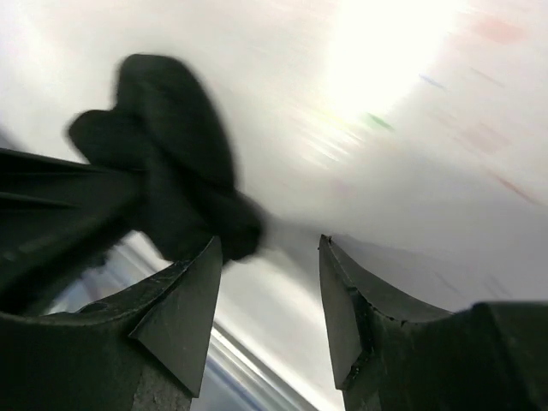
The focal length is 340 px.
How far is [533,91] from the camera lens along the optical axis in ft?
0.262

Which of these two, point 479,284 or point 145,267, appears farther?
point 145,267

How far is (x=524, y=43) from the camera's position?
77mm

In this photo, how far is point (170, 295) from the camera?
3.32 inches

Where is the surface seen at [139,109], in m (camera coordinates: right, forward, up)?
(-0.069, 0.163, 0.046)

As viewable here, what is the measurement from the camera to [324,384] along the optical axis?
0.214 meters

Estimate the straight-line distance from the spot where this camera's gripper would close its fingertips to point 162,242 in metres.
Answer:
0.059

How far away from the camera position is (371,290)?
87mm

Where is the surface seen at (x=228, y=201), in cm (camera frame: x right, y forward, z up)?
(-2.6, 16.5, 0.1)

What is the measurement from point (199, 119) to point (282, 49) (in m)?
0.054

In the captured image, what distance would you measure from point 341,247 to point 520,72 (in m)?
0.089

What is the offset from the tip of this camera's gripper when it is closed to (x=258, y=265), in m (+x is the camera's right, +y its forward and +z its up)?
(-0.008, 0.047, -0.018)

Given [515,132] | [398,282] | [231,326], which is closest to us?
[515,132]

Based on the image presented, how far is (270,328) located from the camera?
0.224 m

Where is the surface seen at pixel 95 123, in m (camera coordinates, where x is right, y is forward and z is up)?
(-0.097, 0.174, 0.042)

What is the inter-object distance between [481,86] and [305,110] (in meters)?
0.057

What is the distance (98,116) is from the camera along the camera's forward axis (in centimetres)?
17.5

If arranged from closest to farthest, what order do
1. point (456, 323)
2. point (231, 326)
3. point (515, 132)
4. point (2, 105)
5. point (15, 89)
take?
point (456, 323)
point (515, 132)
point (231, 326)
point (15, 89)
point (2, 105)

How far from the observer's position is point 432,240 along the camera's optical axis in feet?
0.381

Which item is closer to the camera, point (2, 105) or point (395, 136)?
point (395, 136)

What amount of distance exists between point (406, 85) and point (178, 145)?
0.334 feet

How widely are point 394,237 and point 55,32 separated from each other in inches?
9.54

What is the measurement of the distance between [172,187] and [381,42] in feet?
0.368

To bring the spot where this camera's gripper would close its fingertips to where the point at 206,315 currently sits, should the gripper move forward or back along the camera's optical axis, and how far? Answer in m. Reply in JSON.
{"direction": "back", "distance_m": 0.028}

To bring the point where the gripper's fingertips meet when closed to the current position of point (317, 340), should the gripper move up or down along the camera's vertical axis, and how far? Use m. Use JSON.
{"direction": "down", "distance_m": 0.061}

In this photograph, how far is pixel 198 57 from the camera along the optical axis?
0.476 ft
